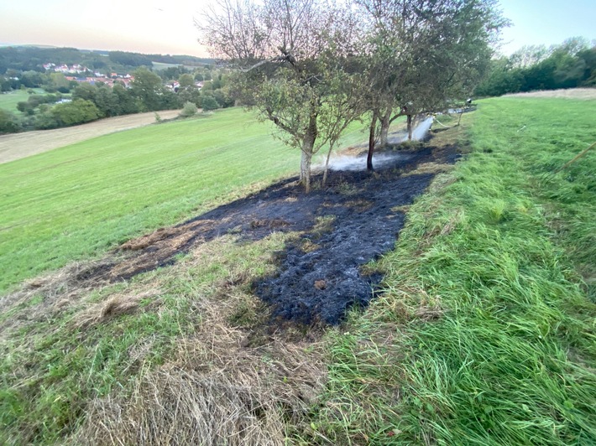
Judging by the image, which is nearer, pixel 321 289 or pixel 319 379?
pixel 319 379

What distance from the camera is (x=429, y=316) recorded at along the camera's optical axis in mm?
3096

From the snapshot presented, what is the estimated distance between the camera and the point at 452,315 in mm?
3031

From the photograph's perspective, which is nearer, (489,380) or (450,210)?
(489,380)

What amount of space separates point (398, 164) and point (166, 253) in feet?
36.3

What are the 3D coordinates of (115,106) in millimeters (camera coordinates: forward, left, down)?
(67562, 46747, -29983)

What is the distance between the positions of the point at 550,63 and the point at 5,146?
10246 cm

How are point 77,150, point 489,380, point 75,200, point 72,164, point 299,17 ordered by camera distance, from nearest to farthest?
point 489,380, point 299,17, point 75,200, point 72,164, point 77,150

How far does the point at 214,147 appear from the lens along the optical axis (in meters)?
30.2

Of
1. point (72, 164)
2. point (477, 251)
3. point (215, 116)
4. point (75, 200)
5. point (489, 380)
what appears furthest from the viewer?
point (215, 116)

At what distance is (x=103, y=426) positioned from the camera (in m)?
2.62

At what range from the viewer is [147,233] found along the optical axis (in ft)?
32.2

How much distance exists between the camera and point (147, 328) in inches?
156

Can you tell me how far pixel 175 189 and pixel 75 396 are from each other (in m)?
14.2

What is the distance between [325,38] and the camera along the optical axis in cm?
929

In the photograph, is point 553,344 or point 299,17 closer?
point 553,344

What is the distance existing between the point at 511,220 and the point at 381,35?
850 centimetres

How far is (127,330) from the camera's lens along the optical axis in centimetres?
398

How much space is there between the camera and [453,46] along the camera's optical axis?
479 inches

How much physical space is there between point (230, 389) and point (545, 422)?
2.67 metres

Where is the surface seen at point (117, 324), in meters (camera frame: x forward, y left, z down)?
(4.17, 2.84, 1.61)

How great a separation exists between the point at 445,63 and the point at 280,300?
14.3 metres

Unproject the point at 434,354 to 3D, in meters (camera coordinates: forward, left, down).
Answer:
(2.66, -1.38, 1.32)
